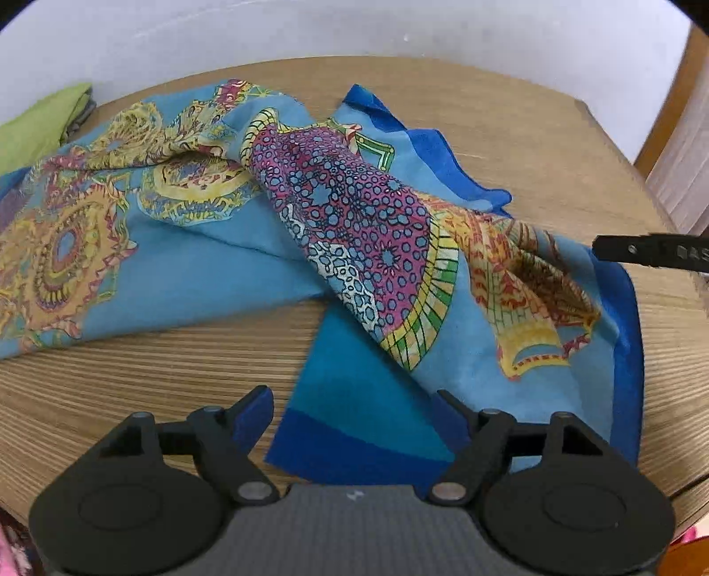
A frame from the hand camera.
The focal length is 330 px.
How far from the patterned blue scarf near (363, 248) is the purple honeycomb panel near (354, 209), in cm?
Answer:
3.0 cm
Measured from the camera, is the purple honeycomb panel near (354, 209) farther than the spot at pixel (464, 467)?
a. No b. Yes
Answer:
b
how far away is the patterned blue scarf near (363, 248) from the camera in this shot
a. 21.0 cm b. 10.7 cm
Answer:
a
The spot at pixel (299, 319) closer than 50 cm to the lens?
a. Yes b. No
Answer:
a
